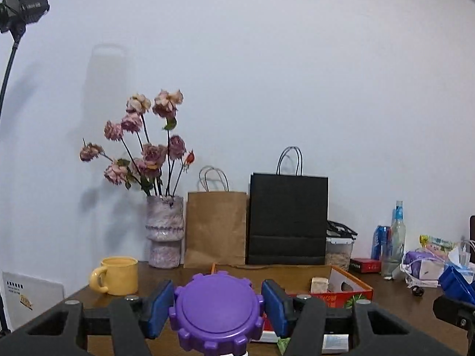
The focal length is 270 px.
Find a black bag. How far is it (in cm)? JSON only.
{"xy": [288, 219], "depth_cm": 85.3}
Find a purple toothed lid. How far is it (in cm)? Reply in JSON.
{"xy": [219, 316], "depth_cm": 12.7}
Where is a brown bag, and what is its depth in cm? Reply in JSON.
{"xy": [216, 227], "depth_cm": 91.5}
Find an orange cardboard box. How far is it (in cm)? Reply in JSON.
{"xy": [348, 285], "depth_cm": 58.6}
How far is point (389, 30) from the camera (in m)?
0.868
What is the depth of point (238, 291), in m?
0.139
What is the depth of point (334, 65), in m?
0.905
